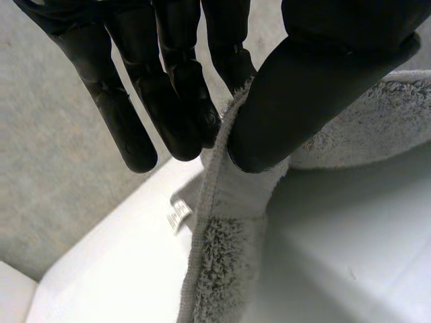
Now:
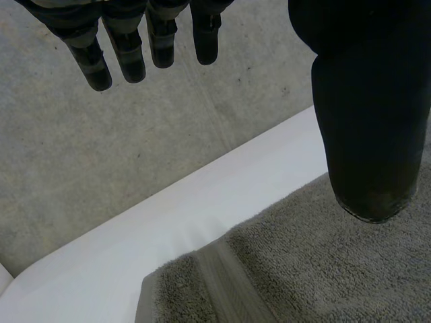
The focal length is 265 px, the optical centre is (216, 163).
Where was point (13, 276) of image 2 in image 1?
[37, 281]
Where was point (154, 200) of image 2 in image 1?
[154, 182]
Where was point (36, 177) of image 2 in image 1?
[30, 185]
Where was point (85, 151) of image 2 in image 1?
[72, 148]
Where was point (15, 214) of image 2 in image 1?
[20, 224]
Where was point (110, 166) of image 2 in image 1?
[102, 157]
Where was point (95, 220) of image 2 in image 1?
[101, 212]
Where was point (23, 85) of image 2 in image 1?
out of view
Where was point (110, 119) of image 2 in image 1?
[89, 110]
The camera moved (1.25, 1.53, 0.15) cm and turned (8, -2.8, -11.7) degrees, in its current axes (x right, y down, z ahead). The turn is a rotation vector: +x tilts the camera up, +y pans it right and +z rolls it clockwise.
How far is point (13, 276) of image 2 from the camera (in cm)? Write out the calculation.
In image 1: (37, 281)
Lens distortion: small
Corrected for the turn = (37, 281) rotated by (-8, 2.8, 11.7) degrees = (20, 283)
Shift in x = 20 - 13 = 7 px, too small to triangulate
Depth ≈ 56.7 cm
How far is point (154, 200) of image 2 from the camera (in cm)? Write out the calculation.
In image 1: (154, 182)
Lens distortion: small
Corrected for the turn = (154, 182) rotated by (-8, 2.8, 11.7) degrees = (160, 207)
Shift in y = 207 - 200 = 7 px, too small to triangulate
Depth ≈ 60.3 cm
